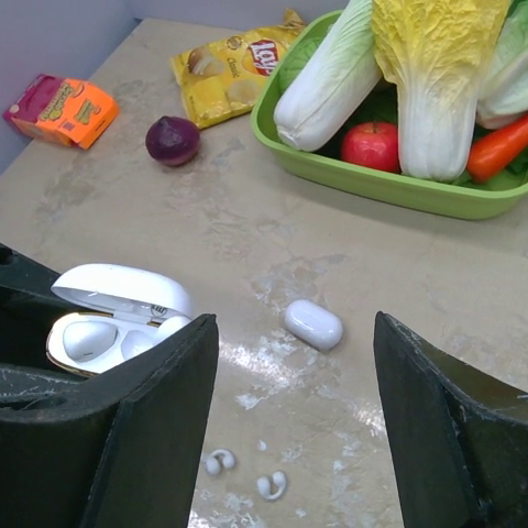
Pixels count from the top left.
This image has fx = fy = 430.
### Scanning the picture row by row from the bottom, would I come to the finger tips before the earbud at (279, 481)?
No.

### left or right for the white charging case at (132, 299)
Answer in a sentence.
Compared with the jaws, the white charging case at (132, 299) is off to the left.

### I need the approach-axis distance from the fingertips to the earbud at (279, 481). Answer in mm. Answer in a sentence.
Only counting the approach direction, the earbud at (279, 481) is forward of the fingertip plane by 25 millimetres.

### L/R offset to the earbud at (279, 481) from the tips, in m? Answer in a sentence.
The side offset from the fingertips to the earbud at (279, 481) works out to 0.015 metres left.

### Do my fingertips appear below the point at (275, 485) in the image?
No.

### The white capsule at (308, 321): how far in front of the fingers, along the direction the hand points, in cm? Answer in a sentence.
For the fingertips to be even with the white capsule at (308, 321), the arm must advance 16.9 centimetres.

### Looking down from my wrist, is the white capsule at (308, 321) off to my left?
no

